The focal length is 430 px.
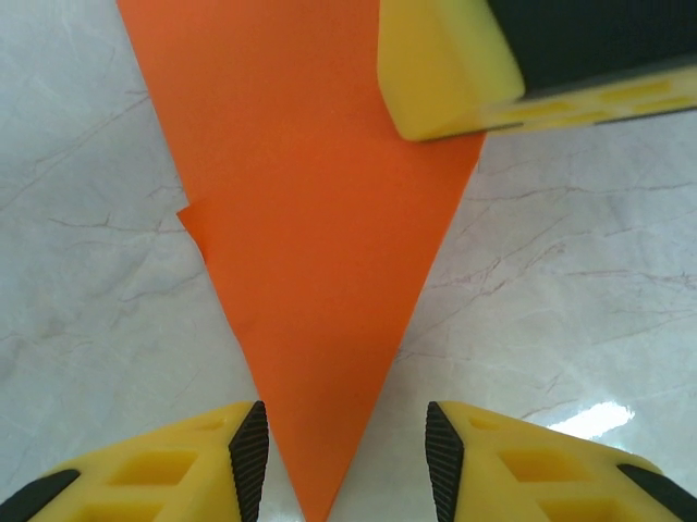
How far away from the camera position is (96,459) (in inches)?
2.60

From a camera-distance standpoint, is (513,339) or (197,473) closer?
(197,473)

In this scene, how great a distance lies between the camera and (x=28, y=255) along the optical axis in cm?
11.9

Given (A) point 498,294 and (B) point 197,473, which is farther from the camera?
(A) point 498,294

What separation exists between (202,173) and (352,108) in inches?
1.81

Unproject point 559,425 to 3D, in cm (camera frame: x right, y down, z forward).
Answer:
(5.8, 4.4, 11.4)

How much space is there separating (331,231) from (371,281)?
18 mm

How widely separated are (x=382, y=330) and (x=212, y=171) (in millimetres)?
64

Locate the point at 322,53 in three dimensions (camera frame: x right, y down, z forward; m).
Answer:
(-0.006, -0.059, 0.121)

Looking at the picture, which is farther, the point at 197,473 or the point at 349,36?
the point at 349,36

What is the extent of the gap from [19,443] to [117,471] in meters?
0.08

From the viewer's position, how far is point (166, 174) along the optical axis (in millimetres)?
120

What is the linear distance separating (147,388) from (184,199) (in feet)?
0.17

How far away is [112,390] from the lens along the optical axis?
0.12 meters

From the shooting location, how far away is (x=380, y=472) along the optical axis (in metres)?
0.11

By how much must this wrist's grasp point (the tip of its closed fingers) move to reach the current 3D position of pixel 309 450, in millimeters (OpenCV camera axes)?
(-9, 15, 21)

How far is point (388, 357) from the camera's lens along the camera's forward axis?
115 millimetres

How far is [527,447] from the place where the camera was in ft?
0.23

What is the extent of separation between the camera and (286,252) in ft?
0.39

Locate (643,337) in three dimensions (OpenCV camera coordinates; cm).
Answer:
(8.2, 2.1, 11.6)

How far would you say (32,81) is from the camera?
4.83 inches

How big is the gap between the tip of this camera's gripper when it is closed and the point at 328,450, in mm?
26

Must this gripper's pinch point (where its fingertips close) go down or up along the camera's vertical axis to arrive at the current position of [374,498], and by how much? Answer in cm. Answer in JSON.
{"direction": "down", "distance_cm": 2.8}

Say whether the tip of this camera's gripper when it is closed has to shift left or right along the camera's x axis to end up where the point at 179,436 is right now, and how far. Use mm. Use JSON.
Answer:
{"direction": "left", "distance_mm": 29}
